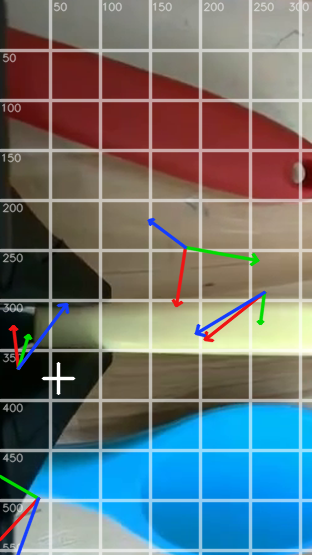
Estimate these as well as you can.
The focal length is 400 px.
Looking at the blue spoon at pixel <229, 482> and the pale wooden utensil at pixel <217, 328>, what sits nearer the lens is the pale wooden utensil.
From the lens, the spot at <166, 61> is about twelve centimetres away.
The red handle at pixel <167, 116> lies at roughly ten centimetres from the camera.
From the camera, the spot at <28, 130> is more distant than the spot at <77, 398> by two centimetres.
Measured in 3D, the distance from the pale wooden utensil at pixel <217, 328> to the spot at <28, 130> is seven centimetres.
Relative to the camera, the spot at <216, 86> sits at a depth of twelve centimetres.
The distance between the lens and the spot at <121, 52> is eleven centimetres.
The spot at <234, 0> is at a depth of twelve centimetres.
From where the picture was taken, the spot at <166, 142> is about eleven centimetres away.
